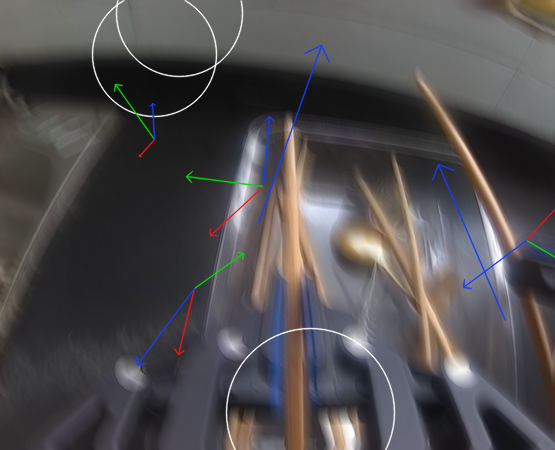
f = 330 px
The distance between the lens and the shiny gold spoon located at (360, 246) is 25.2cm.
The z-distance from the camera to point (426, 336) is 20.5cm.
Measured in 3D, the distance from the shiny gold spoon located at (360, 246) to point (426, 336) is 8.8cm.
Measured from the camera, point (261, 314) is 10.0cm away.
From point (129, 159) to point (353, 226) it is 22.4cm.
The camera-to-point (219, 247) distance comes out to 25.7cm.
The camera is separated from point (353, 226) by 26.4cm.
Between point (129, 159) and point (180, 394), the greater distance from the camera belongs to point (129, 159).
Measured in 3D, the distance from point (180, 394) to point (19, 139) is 41.3cm.
